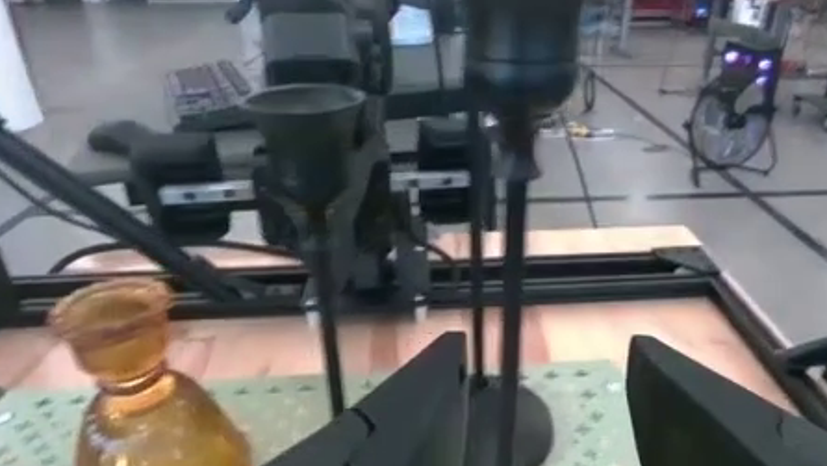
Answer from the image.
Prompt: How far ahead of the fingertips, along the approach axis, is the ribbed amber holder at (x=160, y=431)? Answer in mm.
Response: 88 millimetres.

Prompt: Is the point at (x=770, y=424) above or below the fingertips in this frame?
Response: Below.

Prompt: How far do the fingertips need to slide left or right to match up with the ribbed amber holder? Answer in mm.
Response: 135 millimetres to the left.

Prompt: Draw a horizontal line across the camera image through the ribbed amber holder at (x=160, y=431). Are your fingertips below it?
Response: No.

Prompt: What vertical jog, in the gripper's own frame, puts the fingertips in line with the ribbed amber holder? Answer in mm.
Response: 82 millimetres down.

